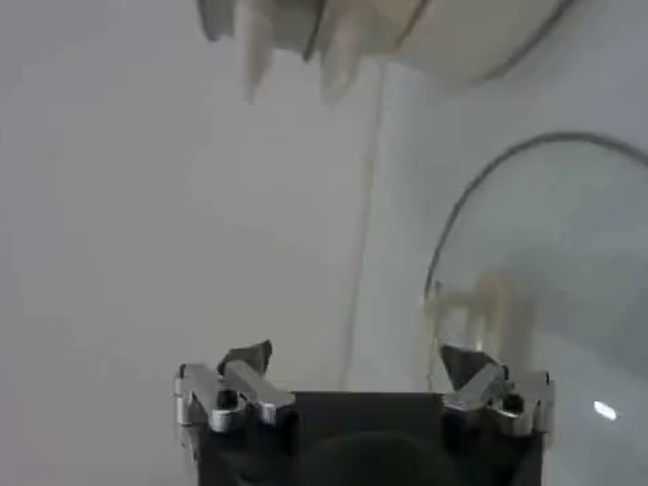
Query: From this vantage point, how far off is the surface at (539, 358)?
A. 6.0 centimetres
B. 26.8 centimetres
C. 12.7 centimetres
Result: B. 26.8 centimetres
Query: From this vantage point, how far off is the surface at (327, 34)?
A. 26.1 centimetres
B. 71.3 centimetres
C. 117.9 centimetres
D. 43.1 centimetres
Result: A. 26.1 centimetres
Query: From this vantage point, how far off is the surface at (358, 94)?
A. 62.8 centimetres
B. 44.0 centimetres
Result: A. 62.8 centimetres
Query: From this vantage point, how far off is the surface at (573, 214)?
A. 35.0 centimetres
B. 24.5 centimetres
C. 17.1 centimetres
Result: B. 24.5 centimetres
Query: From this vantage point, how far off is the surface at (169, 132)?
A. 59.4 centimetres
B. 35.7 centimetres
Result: A. 59.4 centimetres
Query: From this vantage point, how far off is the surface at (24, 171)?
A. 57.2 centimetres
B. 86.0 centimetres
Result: A. 57.2 centimetres
